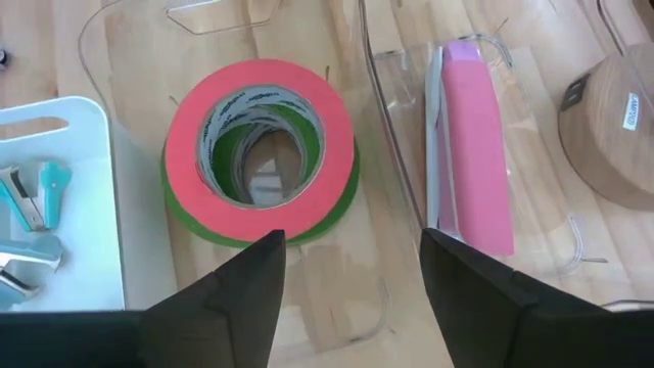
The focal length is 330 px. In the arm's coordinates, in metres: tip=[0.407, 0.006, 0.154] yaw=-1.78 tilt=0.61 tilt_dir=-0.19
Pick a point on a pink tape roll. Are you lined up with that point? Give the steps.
Pink tape roll: at (241, 223)
Going straight down, the gripper lands at: (340, 259)
Offset right in the image ≈ -0.061 m
Offset up in the image ≈ 0.018 m
Image right, in the arm's axes = (cos(yaw), sin(yaw)) = (cos(-1.78), sin(-1.78)) = (-0.208, -0.978)
Image up, in the arm's axes = (-sin(yaw), cos(yaw)) = (0.978, -0.208)
Move = offset right × image right + offset up × image up = -0.061 × (-0.208, -0.978) + 0.018 × (0.978, -0.208) = (0.030, 0.056) m
Target = tip + move = (0.407, 0.006) + (0.030, 0.056) = (0.437, 0.062) m
Distance to move = √(0.030² + 0.056²) = 0.064 m
Lined up (within 0.02 m)? 0.064 ≥ 0.02, so no
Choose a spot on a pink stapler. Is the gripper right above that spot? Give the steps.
Pink stapler: at (468, 213)
Going straight down, the gripper lands at: (340, 259)
Offset right in the image ≈ 0.080 m
Offset up in the image ≈ 0.027 m
Image right, in the arm's axes = (cos(yaw), sin(yaw)) = (cos(-1.78), sin(-1.78)) = (-0.208, -0.978)
Image up, in the arm's axes = (-sin(yaw), cos(yaw)) = (0.978, -0.208)
Move = offset right × image right + offset up × image up = 0.080 × (-0.208, -0.978) + 0.027 × (0.978, -0.208) = (0.010, -0.084) m
Target = tip + move = (0.407, 0.006) + (0.010, -0.084) = (0.417, -0.078) m
Distance to move = √(0.010² + (-0.084)²) = 0.085 m
Lined up (within 0.02 m)? 0.085 ≥ 0.02, so no
